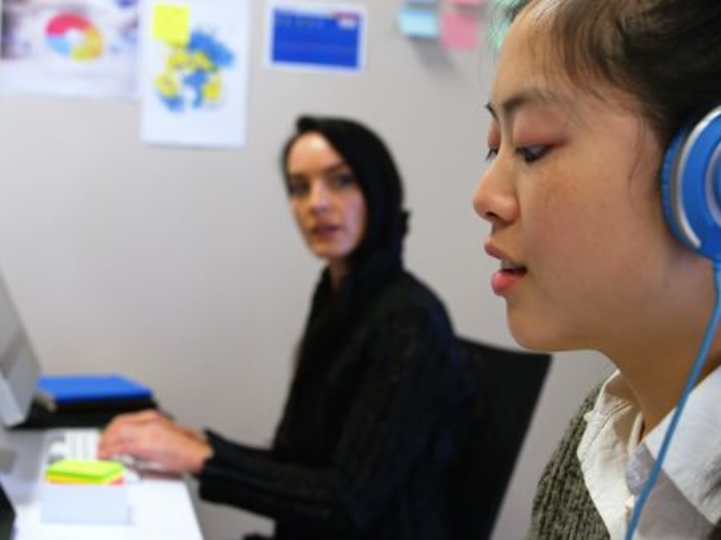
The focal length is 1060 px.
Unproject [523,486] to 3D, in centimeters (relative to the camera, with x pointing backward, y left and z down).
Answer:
(-246, -38, 50)

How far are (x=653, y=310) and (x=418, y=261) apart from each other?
70.5 inches

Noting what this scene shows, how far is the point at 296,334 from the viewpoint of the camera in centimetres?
238

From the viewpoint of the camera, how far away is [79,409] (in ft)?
6.17

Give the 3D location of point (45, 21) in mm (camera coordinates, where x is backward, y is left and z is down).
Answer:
(-2228, 655, -517)

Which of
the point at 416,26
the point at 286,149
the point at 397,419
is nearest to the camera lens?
the point at 397,419

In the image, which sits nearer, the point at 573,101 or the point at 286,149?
the point at 573,101

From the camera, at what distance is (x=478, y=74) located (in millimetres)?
2391

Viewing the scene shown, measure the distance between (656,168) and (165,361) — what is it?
1858 mm

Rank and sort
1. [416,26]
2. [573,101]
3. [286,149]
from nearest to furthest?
[573,101]
[286,149]
[416,26]

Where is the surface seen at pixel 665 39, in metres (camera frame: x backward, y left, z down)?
(-0.62, -0.18, -0.14)

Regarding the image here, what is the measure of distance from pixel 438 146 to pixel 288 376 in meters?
0.62

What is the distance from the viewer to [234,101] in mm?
2315

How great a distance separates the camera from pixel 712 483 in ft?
2.07

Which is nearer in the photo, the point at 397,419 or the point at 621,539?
the point at 621,539

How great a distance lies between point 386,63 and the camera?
2.37 m

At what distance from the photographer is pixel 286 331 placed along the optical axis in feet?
7.81

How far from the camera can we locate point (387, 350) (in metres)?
1.66

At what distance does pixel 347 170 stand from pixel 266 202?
0.48m

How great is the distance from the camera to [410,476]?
1627 mm

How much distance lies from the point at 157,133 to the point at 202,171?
0.41ft

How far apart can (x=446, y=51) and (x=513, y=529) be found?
110cm

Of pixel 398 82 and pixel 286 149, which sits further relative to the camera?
pixel 398 82
